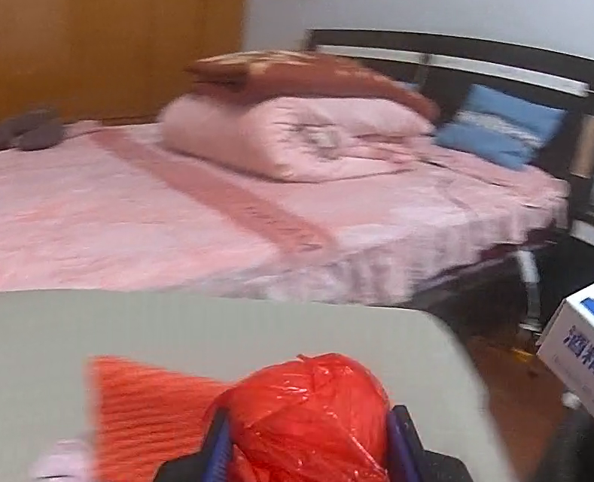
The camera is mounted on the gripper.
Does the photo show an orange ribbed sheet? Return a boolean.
True

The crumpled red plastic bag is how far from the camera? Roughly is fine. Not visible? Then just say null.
Around 0.1 m

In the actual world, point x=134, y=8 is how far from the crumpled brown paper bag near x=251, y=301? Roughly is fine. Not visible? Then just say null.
null

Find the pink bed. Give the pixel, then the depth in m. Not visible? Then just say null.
x=236, y=209, 1.0 m

